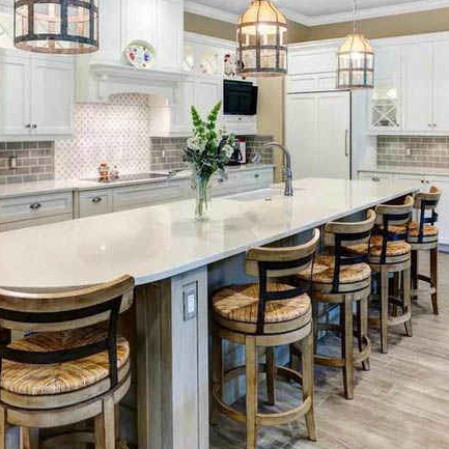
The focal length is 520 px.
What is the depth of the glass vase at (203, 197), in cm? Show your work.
Endpoints: (203, 177), (202, 220)
Real size ≈ 23.8 cm
Apparent size = √((203 − 202)² + (220 − 177)²) = 43 px
Distance = focal length × real size / apparent size = 520 × 23.8 / 43 = 287.8 cm
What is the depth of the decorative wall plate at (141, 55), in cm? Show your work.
Endpoints: (124, 54), (155, 54)
Real size ≈ 31.4 cm
Apparent size = 155 − 124 = 31 px
Distance = focal length × real size / apparent size = 520 × 31.4 / 31 = 526.7 cm
